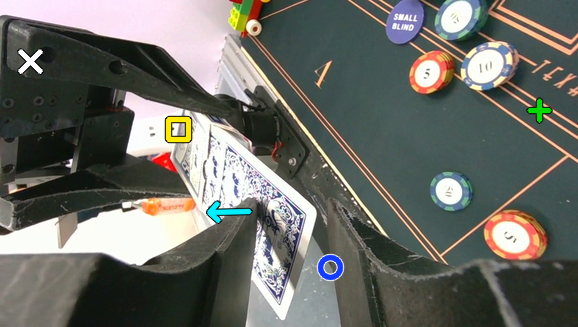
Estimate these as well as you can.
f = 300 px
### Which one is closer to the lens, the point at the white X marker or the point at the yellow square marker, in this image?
The point at the white X marker

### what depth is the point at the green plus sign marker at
0.242 m

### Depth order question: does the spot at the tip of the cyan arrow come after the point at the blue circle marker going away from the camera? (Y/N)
N

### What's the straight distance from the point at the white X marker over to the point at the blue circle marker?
0.419 m

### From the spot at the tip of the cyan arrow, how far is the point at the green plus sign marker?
0.274 m

